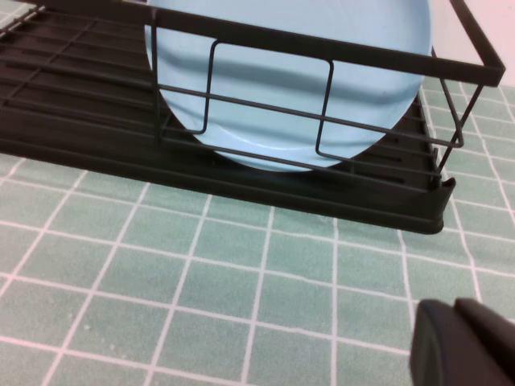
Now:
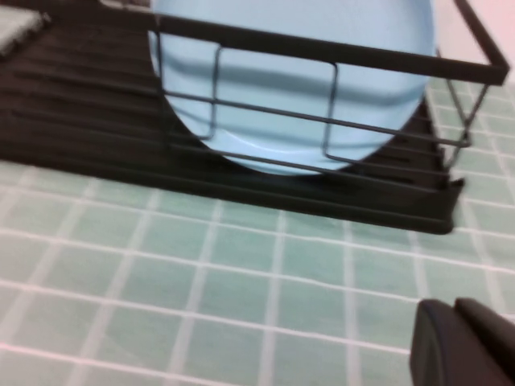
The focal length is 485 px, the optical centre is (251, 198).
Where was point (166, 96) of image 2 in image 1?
[160, 89]
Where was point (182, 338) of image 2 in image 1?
[167, 331]
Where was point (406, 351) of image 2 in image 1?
[391, 349]
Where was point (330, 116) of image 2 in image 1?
[324, 113]
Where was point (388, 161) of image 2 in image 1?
[379, 160]
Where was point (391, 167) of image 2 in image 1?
[382, 166]
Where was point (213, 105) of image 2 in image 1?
[207, 100]
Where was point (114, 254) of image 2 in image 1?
[102, 246]
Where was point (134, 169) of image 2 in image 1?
[125, 161]
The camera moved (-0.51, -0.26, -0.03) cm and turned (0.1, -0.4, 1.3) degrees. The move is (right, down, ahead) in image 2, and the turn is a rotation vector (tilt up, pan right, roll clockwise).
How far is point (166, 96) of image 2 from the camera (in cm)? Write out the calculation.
In image 1: (160, 89)
Lens distortion: small
With the camera's turn undone = (160, 89) rotated by (-0.1, 0.4, -1.3) degrees = (161, 92)
Parallax in x = 161 - 166 = -5 px, too small to triangulate
Depth ~ 37.8 cm
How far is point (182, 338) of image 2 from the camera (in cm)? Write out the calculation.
In image 1: (167, 331)
Lens distortion: small
With the camera's turn undone = (167, 331) rotated by (-0.1, 0.4, -1.3) degrees = (173, 334)
Parallax in x = 173 - 182 = -9 px, too small to triangulate
Depth ~ 29.0 cm
